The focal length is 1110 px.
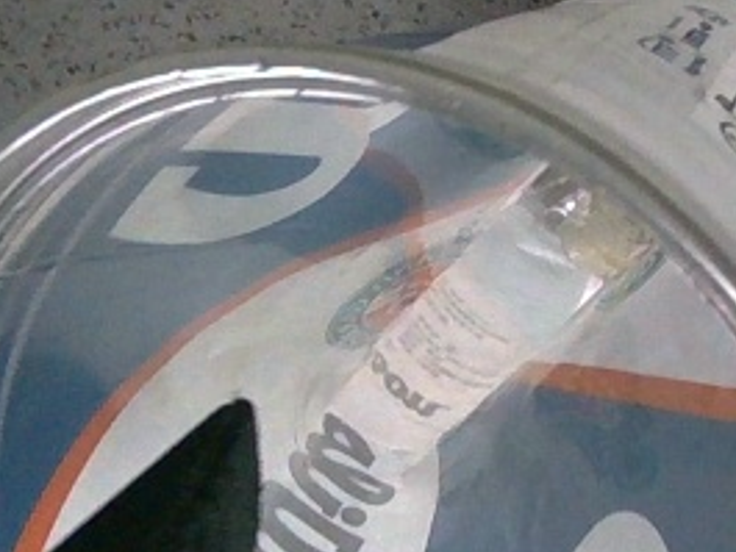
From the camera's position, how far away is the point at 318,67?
0.314ft

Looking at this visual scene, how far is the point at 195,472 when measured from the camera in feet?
0.299

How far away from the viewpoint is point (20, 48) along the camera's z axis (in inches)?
12.46

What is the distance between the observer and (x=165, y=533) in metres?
0.084

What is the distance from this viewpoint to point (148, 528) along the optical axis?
0.085 metres

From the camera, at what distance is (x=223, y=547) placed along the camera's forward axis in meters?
0.094

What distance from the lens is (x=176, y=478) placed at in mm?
90
